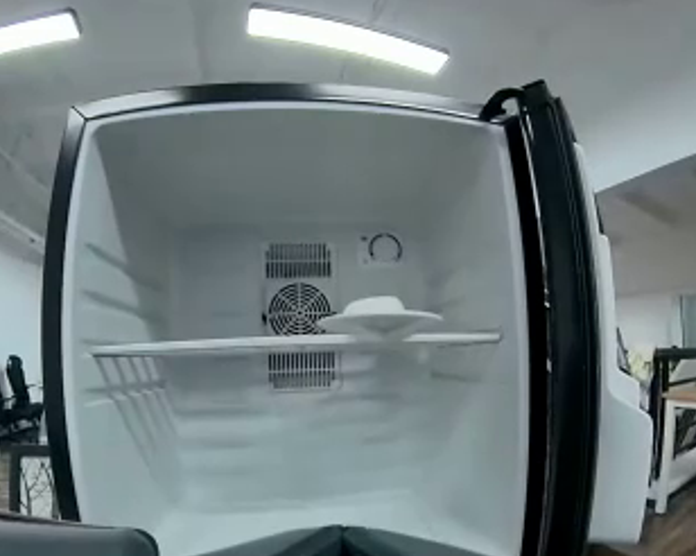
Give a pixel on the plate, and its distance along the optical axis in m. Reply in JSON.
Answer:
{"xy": [383, 317], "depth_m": 0.271}

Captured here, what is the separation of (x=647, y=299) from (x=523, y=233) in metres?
4.462

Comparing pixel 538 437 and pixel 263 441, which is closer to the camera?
pixel 538 437

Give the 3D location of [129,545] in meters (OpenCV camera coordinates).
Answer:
(-0.084, 0.094, 0.088)

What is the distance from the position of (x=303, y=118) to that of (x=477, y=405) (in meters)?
0.317

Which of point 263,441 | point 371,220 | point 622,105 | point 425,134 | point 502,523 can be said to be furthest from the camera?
point 622,105

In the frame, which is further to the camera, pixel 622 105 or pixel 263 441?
pixel 622 105

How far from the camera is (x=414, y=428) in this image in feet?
1.425

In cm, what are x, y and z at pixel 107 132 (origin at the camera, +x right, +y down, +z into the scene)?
(-20.9, -13.9, 27.0)

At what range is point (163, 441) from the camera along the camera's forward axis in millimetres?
346

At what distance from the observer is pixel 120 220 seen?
31.2 cm

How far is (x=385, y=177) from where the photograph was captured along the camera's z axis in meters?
0.391

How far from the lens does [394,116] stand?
0.991ft

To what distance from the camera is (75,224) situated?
0.242 metres

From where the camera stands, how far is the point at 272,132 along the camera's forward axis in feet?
1.019

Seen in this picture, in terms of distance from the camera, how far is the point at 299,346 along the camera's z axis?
0.271 meters

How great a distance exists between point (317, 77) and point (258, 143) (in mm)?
3195

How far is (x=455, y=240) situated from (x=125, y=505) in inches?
17.41
